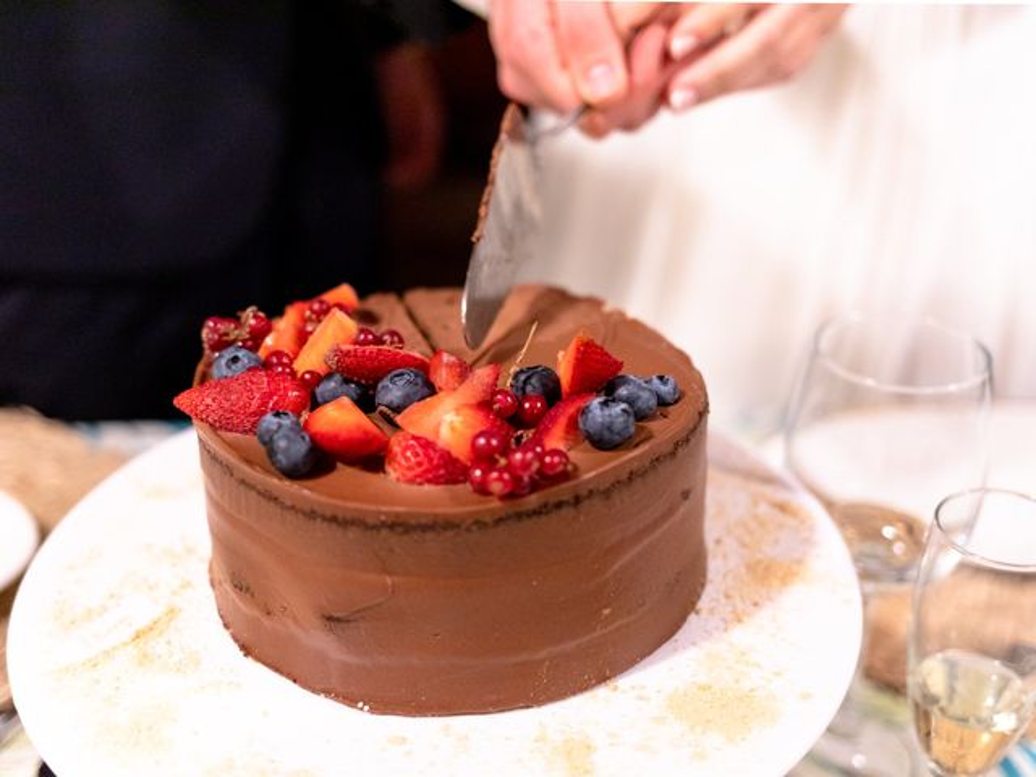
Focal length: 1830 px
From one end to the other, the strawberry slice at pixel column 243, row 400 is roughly 4.4 cm.
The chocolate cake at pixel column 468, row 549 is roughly 16.5 cm across.
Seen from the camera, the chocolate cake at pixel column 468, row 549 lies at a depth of 58.4 cm.
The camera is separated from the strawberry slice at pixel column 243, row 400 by 61.1 cm.
